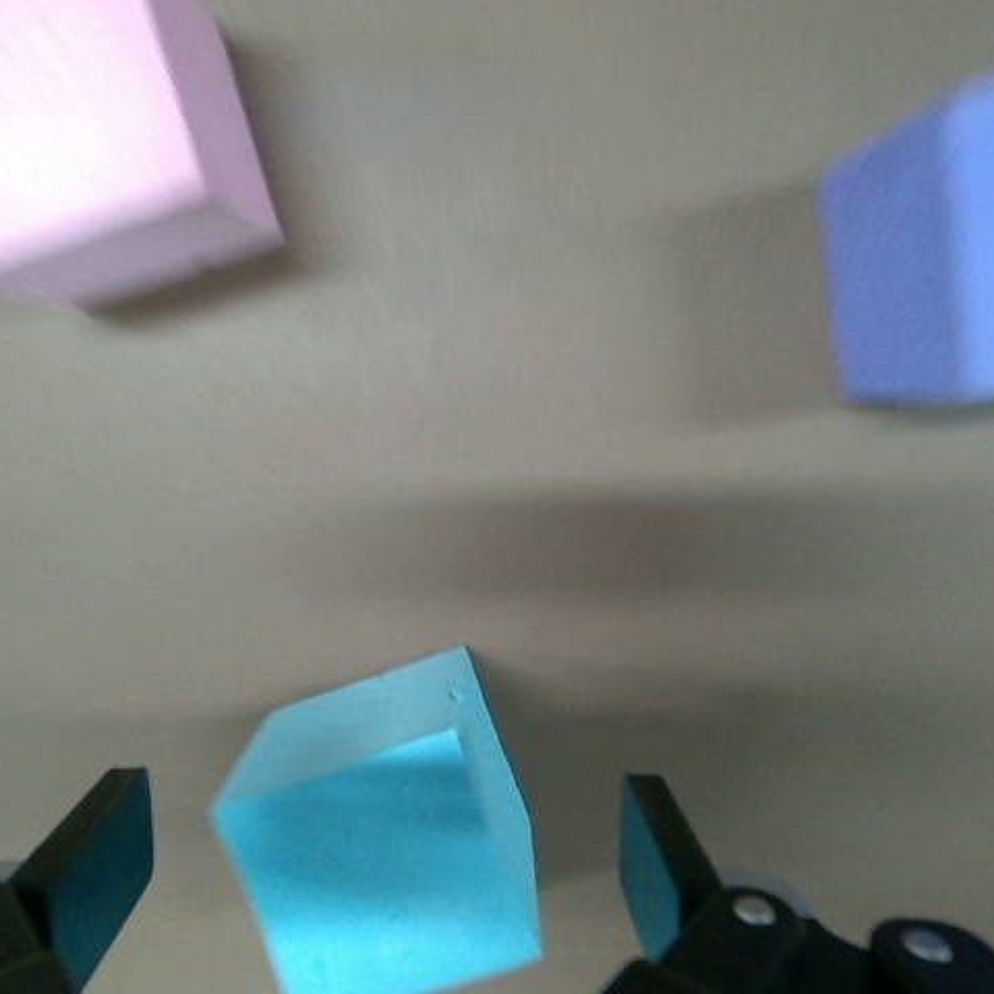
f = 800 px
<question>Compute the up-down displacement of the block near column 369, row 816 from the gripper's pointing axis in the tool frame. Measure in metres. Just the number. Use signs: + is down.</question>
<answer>0.017</answer>
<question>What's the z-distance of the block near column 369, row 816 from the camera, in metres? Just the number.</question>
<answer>0.186</answer>
